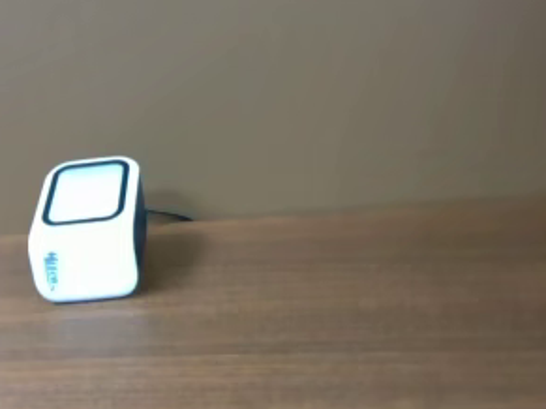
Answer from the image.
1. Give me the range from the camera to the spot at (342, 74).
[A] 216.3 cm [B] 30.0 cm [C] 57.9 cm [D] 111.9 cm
C
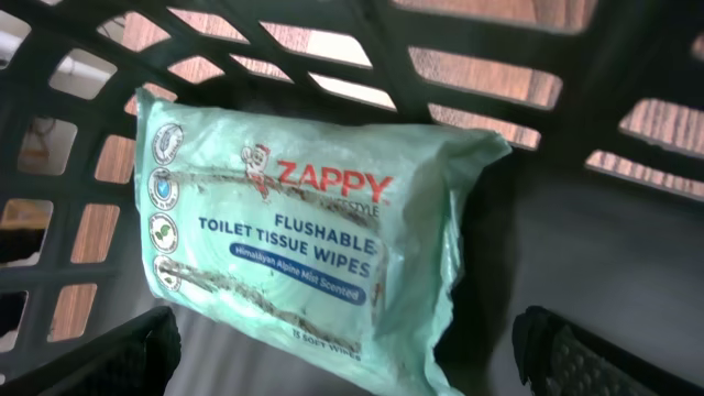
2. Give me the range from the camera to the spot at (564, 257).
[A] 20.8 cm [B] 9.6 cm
B
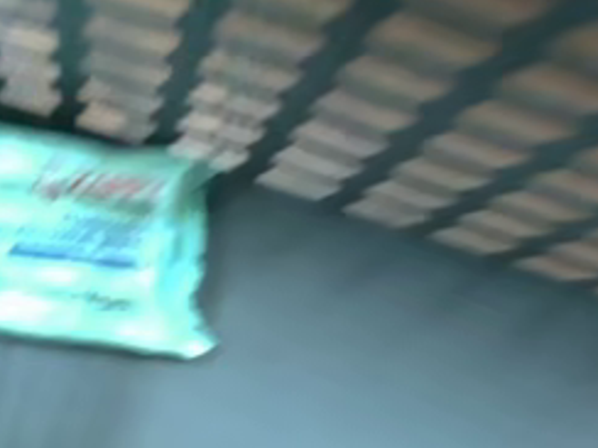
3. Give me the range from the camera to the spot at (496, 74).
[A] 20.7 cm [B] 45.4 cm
A
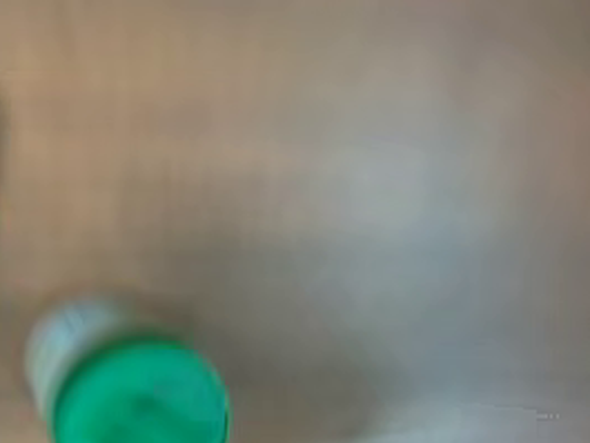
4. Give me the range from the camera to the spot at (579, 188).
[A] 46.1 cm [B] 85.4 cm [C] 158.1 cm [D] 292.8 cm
A
